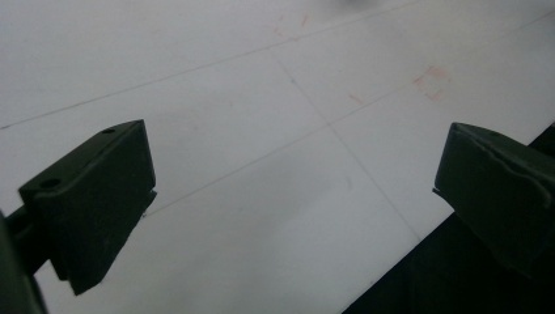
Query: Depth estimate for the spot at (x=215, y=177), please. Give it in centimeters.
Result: About 18.7 centimeters from the camera.
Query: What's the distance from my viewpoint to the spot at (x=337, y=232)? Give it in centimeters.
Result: 18.8 centimeters or so.
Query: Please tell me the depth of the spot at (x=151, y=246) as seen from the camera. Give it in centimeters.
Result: Looks like 16.0 centimeters.
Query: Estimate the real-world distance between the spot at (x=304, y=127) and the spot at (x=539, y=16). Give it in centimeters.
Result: Somewhere around 43.3 centimeters.
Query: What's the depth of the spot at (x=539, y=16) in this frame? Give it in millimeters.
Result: It's roughly 403 millimeters from the lens.
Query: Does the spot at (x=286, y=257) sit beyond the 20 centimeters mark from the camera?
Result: no
